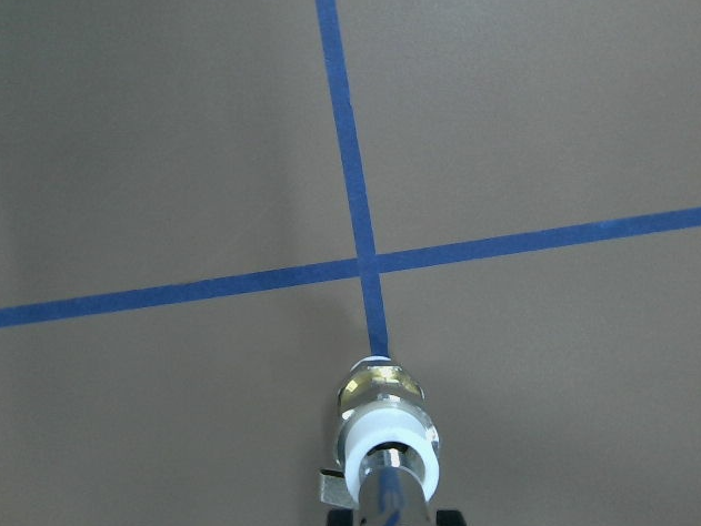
**Report the depth value at the silver pipe at pixel (379, 499).
a: 0.160 meters
b: 0.255 meters**
a

**Quick one: pixel (688, 292) or the PPR valve at pixel (387, 424), which is farther out from the camera?
a: the PPR valve at pixel (387, 424)
b: pixel (688, 292)**
b

**What's the distance from my viewpoint to pixel (617, 292)?
a: 0.150 meters
b: 0.269 meters**
b

